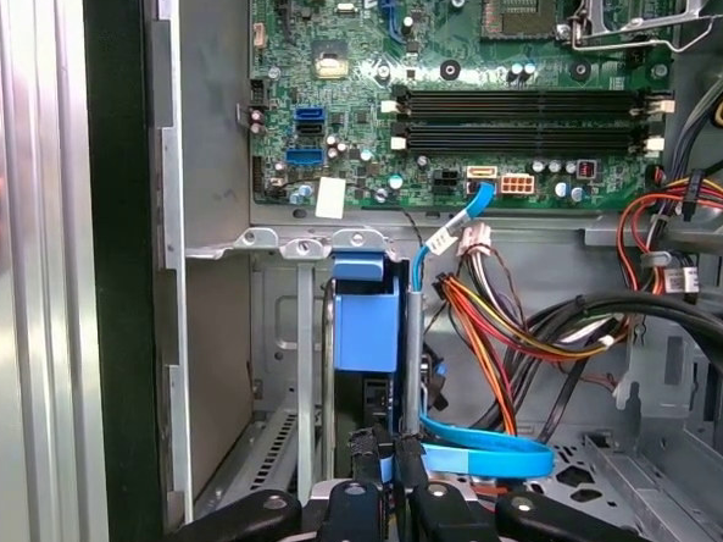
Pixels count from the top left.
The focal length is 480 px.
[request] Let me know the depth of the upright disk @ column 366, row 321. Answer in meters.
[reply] Depth: 0.165m.
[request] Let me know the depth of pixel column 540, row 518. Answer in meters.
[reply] Depth: 0.101m.
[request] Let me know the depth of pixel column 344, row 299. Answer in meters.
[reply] Depth: 0.164m.
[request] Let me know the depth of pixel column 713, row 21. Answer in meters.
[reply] Depth: 0.253m.
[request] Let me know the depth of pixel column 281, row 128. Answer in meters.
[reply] Depth: 0.300m.
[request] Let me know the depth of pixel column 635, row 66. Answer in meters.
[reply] Depth: 0.281m.
